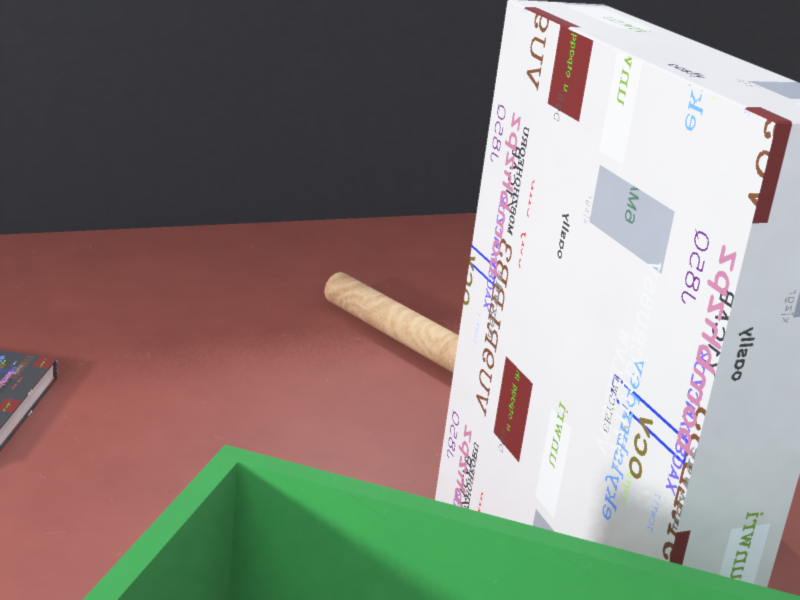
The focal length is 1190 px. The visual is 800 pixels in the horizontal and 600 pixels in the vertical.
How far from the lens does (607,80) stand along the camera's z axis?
0.48m

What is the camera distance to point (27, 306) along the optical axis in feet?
2.83

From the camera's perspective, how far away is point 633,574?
1.169 feet

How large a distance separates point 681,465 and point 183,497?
192 mm

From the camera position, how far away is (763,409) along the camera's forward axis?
443mm

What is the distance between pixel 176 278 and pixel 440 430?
285 millimetres

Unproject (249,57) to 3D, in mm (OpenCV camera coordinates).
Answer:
(-127, -205, 1007)

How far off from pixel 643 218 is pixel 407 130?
0.65 metres

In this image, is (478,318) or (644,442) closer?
(644,442)

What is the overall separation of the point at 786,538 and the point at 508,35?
342mm

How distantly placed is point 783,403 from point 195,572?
225 mm

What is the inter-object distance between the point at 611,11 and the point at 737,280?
0.20 metres

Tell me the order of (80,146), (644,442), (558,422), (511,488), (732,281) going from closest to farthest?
1. (732,281)
2. (644,442)
3. (558,422)
4. (511,488)
5. (80,146)

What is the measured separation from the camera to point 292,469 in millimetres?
384

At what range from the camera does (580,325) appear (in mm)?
513

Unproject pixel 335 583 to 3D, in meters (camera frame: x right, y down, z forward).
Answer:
(-0.021, 0.093, 0.390)

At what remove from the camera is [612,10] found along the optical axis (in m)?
0.56

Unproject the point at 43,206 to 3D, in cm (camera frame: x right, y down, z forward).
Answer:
(-29.5, -7.7, 98.6)

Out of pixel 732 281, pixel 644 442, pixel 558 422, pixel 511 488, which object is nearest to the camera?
pixel 732 281

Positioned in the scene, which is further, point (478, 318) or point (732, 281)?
point (478, 318)

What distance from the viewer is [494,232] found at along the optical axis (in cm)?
58.5

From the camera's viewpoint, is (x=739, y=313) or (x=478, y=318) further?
(x=478, y=318)

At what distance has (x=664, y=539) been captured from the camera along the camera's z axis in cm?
46.2
